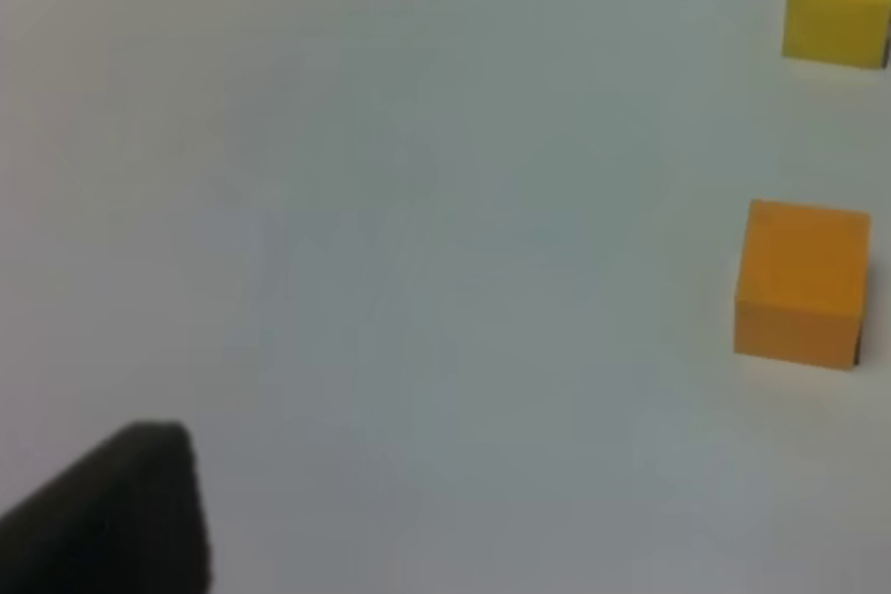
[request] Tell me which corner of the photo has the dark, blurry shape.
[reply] It is in the bottom left corner.
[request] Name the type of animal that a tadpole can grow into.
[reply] A tadpole can grow into a frog.
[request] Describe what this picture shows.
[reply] An orange block and a partly visible yellow block sit on a plain pale grey surface, with a dark, blurry shape in the bottom left corner.
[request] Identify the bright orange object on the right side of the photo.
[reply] It is a cube-shaped block.
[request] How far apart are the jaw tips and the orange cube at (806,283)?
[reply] Right now, the orange cube at (806,283) is 235 mm from the gripper tips.
